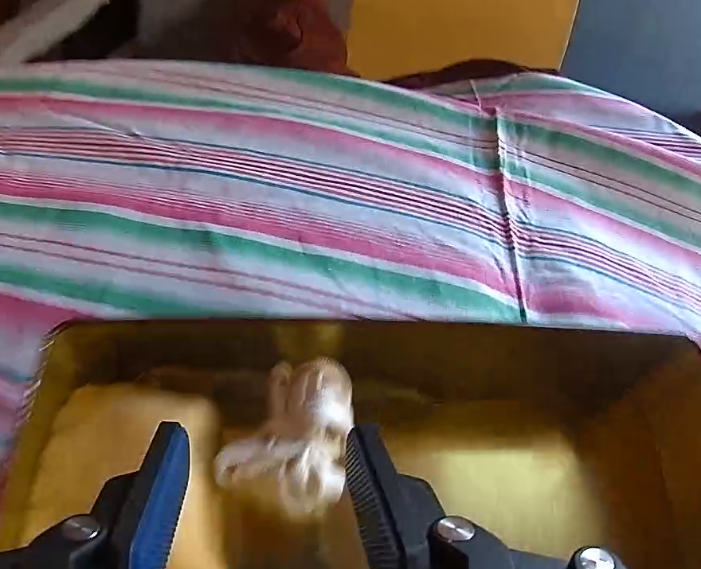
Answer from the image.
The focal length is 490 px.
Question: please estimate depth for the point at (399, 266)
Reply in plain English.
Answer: The point at (399, 266) is at a depth of 253 millimetres.

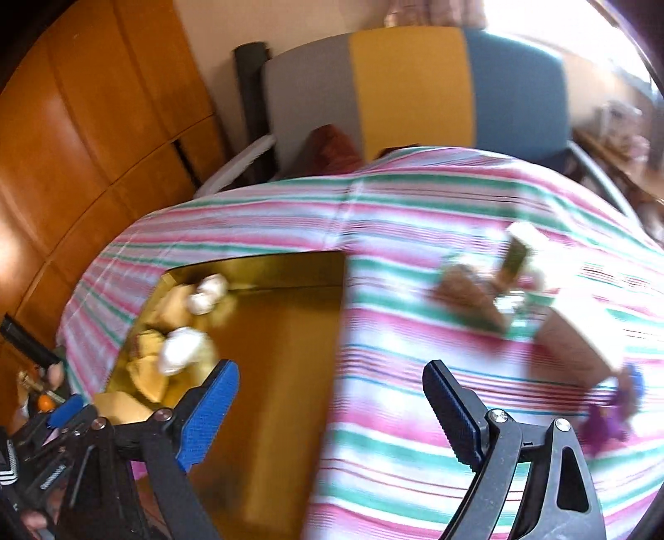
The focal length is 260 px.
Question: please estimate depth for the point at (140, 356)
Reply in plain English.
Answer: The point at (140, 356) is at a depth of 226 millimetres.

